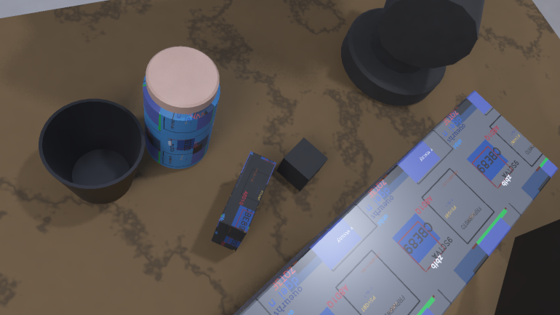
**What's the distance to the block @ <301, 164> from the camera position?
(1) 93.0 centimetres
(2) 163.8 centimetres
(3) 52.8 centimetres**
3

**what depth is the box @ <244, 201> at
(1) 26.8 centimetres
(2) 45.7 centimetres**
2

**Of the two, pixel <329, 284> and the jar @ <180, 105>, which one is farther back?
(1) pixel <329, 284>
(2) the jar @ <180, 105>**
2

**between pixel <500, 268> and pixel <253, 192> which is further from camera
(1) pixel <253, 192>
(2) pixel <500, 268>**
2

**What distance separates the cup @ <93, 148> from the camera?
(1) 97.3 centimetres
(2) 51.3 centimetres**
2

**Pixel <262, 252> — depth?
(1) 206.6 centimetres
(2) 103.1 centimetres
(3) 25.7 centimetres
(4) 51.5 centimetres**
4

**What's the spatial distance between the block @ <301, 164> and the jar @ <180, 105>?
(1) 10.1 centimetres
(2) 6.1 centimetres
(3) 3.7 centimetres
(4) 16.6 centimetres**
4

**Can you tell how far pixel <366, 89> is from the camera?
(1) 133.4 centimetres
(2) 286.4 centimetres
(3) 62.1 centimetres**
3

